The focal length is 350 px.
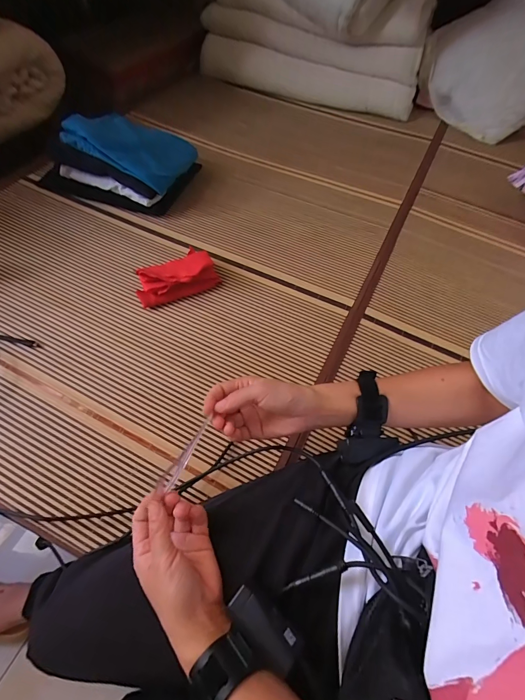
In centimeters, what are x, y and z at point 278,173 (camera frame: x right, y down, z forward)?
(4.3, -48.0, 94.7)

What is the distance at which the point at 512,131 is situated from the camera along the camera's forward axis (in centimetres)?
104.4

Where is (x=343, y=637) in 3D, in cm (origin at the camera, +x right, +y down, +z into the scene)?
(7.4, 26.4, 31.8)

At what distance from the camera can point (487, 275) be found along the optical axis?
0.768 metres

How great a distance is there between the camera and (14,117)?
930 mm

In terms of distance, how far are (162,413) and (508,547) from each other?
0.474 m

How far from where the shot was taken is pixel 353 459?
415 mm

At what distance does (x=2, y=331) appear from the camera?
62.9 cm

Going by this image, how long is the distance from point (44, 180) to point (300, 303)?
69.8 cm

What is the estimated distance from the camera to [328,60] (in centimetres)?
110.5

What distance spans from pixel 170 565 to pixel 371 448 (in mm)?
251

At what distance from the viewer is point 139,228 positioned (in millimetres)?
800

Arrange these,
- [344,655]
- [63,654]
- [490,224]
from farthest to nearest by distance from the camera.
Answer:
[490,224], [63,654], [344,655]

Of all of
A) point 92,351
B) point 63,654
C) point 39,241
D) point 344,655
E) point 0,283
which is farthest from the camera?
point 39,241

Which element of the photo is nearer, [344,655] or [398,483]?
[344,655]

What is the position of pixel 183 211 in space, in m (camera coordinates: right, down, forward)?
(-0.192, -0.337, 0.845)

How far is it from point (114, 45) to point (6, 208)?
2.276ft

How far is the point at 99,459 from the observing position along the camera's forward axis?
51.6 centimetres

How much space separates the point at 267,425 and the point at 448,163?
95.4cm

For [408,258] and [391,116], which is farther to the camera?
[391,116]

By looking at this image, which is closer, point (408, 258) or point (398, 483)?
point (398, 483)

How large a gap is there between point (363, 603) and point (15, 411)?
548mm

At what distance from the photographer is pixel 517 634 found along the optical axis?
0.644 ft
